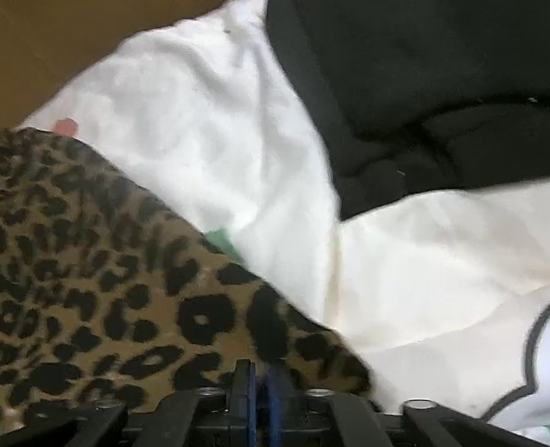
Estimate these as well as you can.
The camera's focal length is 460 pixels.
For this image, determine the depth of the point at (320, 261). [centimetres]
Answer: 18.9 cm
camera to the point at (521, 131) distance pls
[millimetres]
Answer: 173 mm
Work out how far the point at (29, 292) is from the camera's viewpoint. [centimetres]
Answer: 26.2 cm
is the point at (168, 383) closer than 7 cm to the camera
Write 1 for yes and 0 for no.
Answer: 0
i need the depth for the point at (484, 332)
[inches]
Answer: 5.8 in
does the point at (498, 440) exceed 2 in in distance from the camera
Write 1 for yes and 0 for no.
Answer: 1
